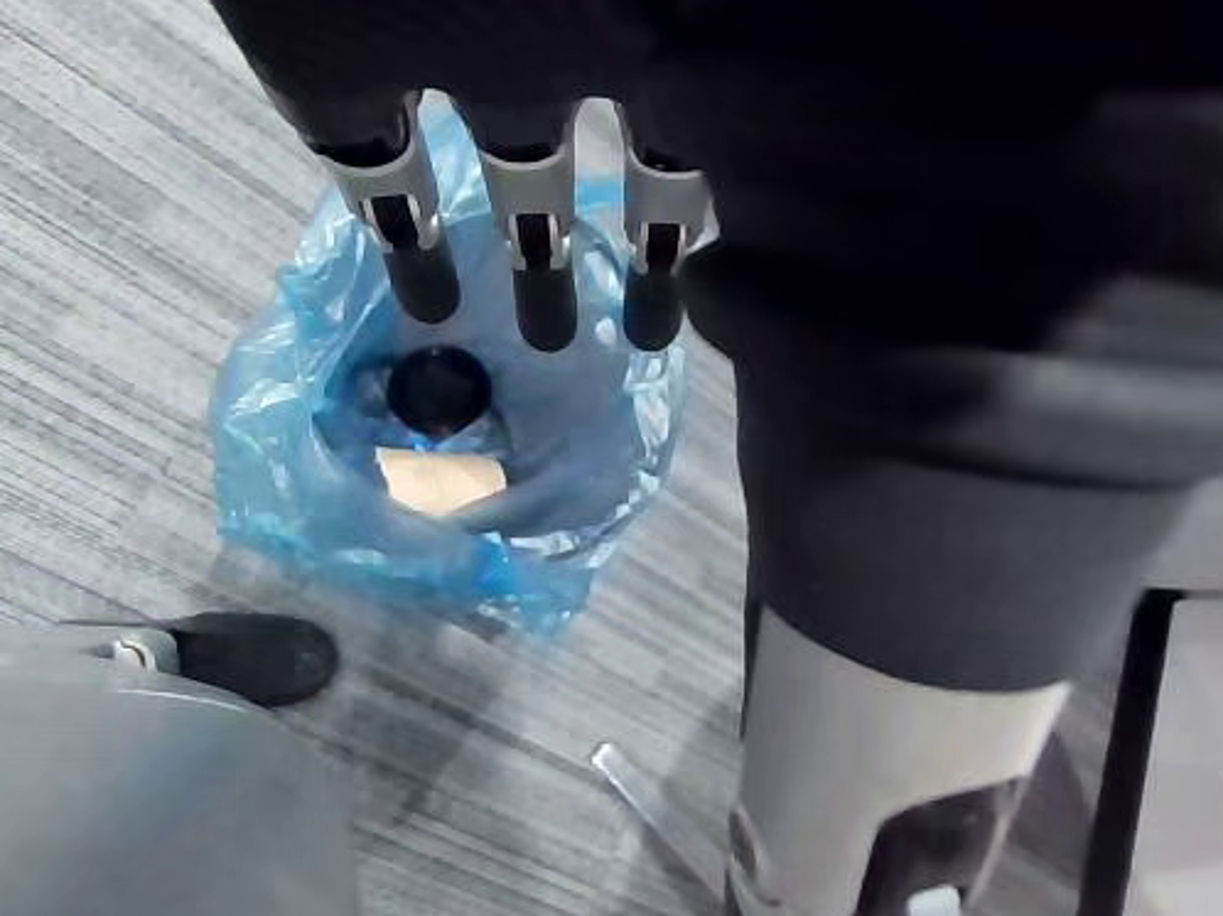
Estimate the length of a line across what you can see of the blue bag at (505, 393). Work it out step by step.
Real size ≈ 21.3 cm
Opposite edges: (277, 301), (666, 458)
Apparent size = √((666 − 277)² + (458 − 301)²) = 419 px
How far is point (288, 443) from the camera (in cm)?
30.8
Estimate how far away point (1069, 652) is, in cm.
7.3
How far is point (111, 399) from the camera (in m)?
0.506
